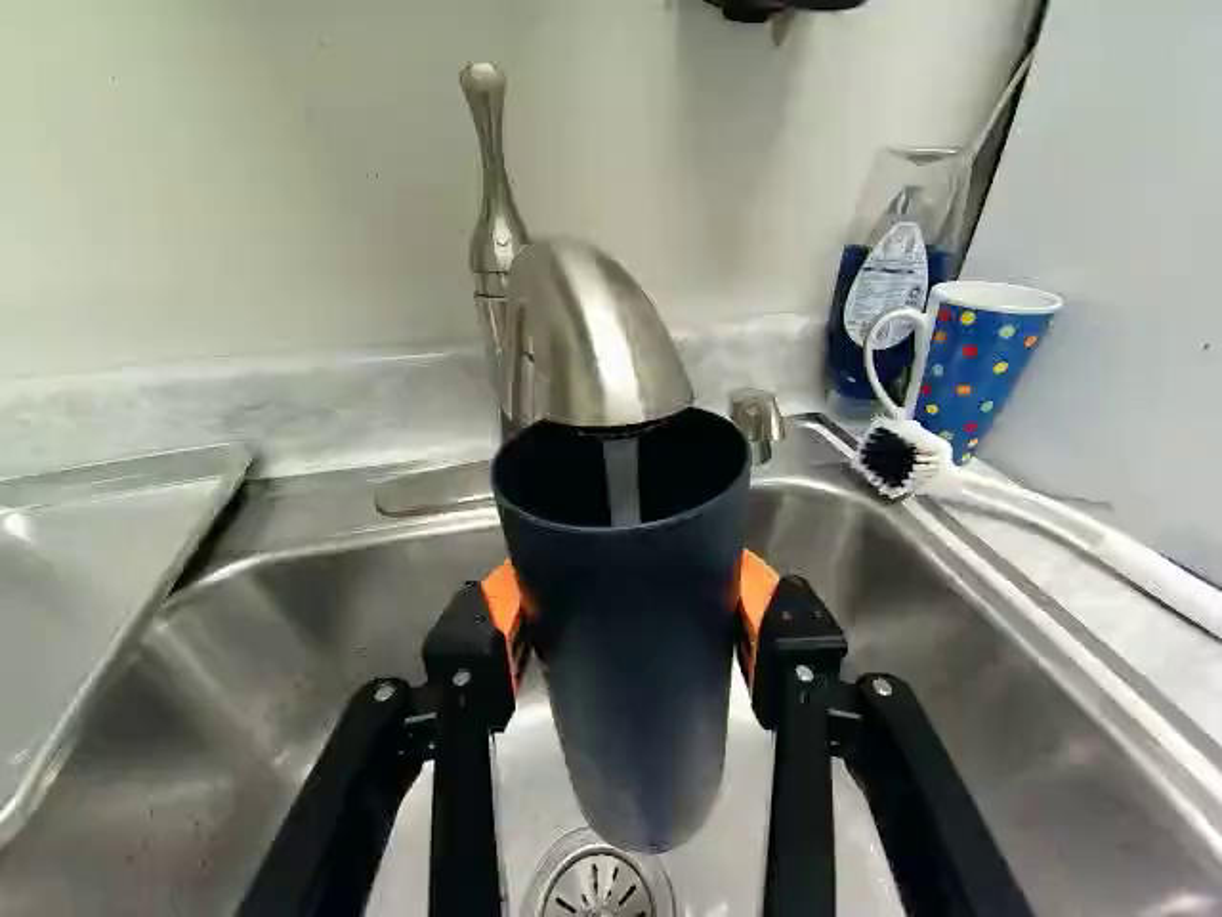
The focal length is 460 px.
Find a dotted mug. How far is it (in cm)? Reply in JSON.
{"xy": [982, 329], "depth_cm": 33.7}
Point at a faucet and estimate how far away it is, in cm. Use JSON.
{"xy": [583, 354], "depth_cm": 14.2}
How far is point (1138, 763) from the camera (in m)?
0.21
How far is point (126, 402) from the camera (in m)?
0.36
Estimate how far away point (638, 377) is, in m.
0.14
